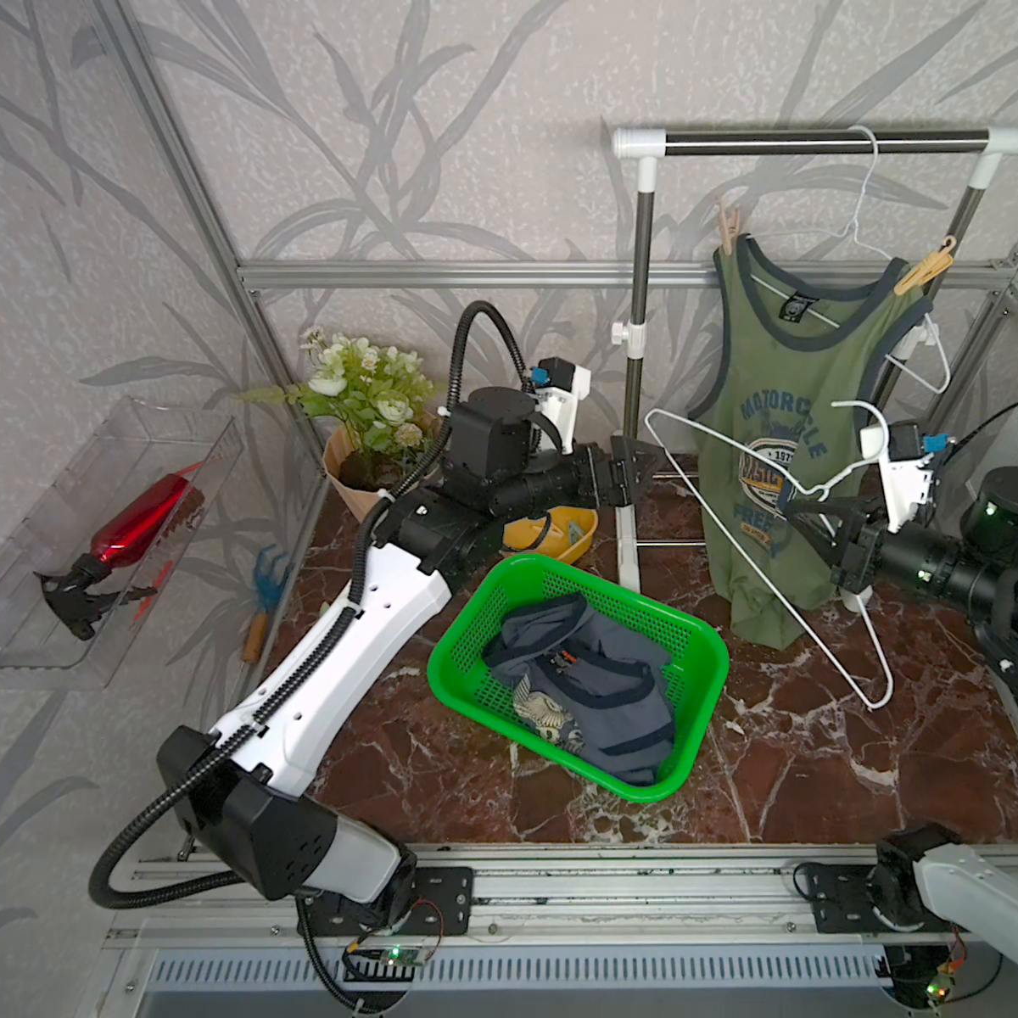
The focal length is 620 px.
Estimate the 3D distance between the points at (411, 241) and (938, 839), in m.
1.029
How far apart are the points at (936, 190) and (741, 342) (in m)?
0.340
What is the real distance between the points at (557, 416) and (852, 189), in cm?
60.4
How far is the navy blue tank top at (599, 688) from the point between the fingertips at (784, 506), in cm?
35.9
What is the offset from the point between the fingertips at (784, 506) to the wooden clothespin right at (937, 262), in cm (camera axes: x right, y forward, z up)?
16.9, 3.4, 25.2
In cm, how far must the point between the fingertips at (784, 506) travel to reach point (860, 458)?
9.6
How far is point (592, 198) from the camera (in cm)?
89.9
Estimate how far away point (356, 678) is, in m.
0.451
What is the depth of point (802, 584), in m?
0.934
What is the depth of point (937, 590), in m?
0.520
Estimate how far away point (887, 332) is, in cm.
69.9
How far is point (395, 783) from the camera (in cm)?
84.1
